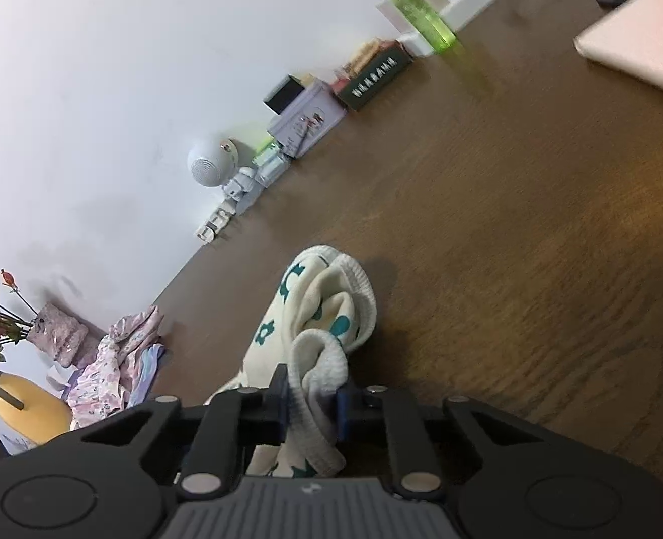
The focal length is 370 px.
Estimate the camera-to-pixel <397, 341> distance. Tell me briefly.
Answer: 16.3 centimeters, roughly.
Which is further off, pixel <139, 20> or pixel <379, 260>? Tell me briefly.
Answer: It's pixel <139, 20>.
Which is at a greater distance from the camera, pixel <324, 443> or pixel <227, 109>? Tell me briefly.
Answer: It's pixel <227, 109>.
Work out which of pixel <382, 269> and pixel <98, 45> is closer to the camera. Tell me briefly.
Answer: Going with pixel <382, 269>.
